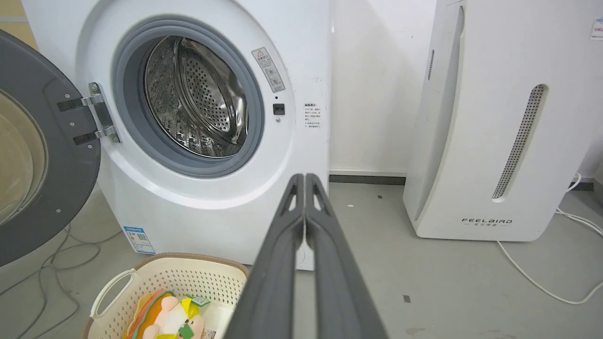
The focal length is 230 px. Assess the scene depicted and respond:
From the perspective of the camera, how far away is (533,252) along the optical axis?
0.68m

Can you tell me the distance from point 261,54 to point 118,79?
319 mm

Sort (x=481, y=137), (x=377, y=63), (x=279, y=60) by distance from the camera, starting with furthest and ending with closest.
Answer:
(x=377, y=63) → (x=481, y=137) → (x=279, y=60)

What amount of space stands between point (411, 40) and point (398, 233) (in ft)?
2.17

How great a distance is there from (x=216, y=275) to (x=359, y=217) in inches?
21.09

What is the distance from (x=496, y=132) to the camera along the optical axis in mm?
543

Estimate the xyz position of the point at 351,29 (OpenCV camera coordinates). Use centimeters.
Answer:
(17.1, -47.2, 79.4)

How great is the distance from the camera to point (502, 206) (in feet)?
2.11

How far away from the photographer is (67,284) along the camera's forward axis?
656 millimetres

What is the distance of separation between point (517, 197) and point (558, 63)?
0.35 meters

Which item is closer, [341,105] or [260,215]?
[260,215]

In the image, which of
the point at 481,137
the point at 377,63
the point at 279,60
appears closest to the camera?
the point at 279,60

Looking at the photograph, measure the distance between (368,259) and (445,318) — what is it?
232 mm

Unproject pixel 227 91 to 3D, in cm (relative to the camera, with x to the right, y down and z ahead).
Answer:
(-26.3, -26.8, 82.6)

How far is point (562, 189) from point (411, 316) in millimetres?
528

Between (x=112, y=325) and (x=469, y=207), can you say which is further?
(x=469, y=207)

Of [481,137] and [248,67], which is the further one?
[481,137]

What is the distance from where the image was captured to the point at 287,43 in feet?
1.26

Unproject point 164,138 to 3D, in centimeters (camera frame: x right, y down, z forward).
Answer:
(-35.3, -7.4, 59.4)

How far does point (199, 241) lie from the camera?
2.112 ft

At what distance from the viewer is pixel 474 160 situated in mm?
586

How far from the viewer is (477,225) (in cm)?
69.1

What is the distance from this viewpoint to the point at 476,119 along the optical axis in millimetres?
538
